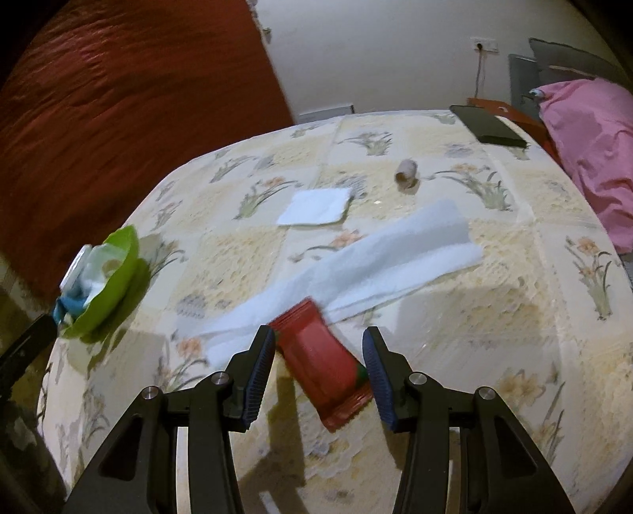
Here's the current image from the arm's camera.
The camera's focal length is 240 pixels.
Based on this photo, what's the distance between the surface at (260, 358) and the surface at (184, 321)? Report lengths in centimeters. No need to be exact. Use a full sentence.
The estimated distance from the surface at (184, 321) to the surface at (260, 358) is 12 cm.
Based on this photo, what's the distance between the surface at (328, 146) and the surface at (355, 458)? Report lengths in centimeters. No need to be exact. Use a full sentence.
The estimated distance from the surface at (355, 458) to the surface at (328, 146) is 33 cm.
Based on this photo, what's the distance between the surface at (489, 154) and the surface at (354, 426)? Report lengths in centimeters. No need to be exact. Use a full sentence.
The estimated distance from the surface at (354, 426) to the surface at (489, 154) is 29 cm.
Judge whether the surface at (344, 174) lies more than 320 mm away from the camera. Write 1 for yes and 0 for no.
0
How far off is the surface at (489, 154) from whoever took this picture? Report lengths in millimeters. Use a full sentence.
The surface at (489, 154) is at a depth of 204 mm.
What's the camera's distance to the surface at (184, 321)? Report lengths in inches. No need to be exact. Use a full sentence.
From where the picture was taken, the surface at (184, 321) is about 7 in away.
